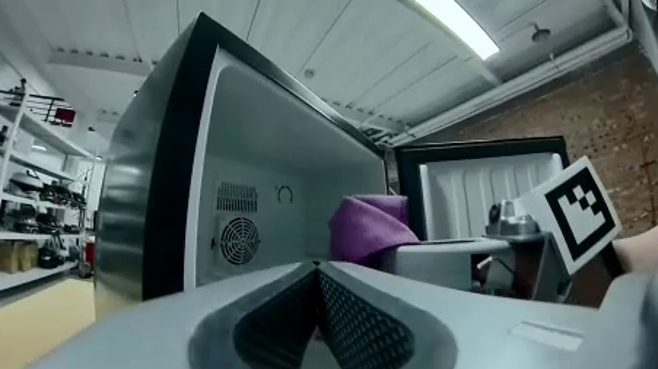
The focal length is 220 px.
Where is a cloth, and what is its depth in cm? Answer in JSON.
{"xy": [369, 225], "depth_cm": 17.9}
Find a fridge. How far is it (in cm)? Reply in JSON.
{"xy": [213, 212], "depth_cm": 33.8}
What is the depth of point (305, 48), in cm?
220.7
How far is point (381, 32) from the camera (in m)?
1.95
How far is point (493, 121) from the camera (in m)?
2.44
